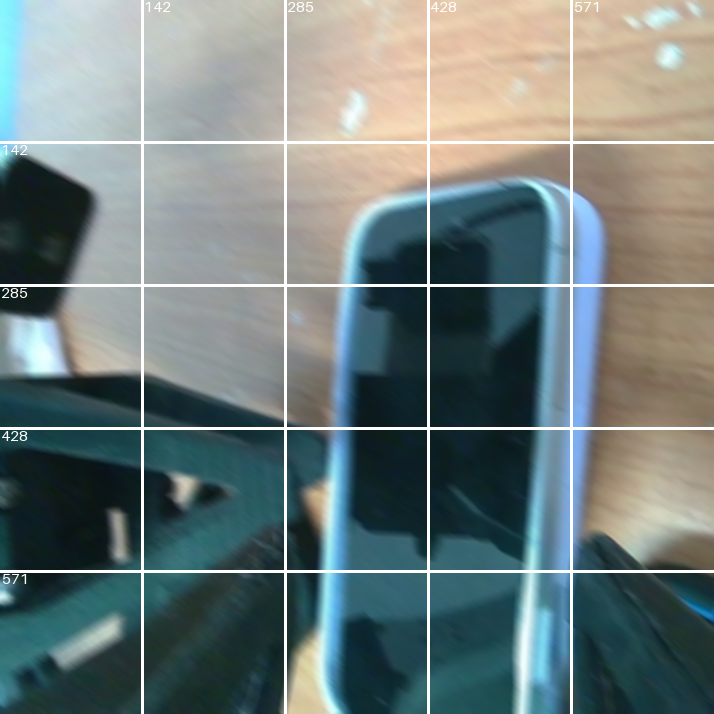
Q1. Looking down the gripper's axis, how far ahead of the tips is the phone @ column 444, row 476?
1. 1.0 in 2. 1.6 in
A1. 2. 1.6 in

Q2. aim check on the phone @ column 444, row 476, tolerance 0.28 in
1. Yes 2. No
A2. 2. No

